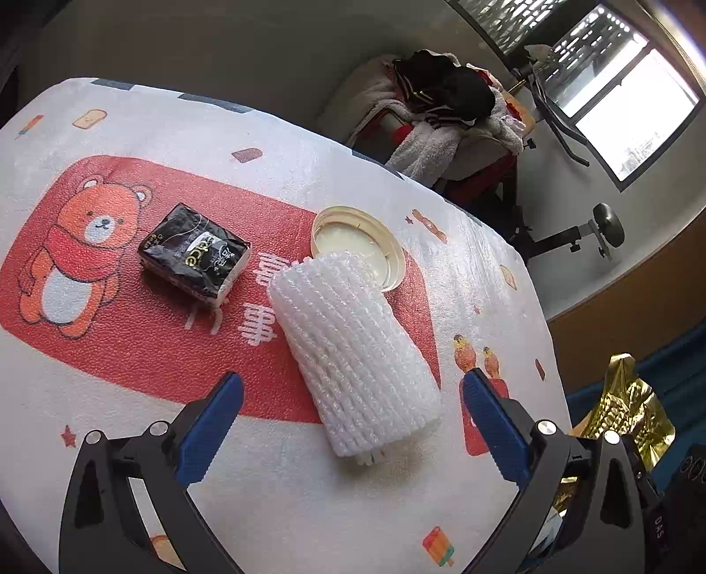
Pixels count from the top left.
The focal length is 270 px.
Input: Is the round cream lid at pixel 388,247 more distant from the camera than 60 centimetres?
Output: nope
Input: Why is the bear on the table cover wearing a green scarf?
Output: The bear's scarf is red, not green.
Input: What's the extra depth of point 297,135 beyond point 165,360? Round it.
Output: 18 centimetres
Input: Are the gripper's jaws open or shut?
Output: Open
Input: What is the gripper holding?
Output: Nothing
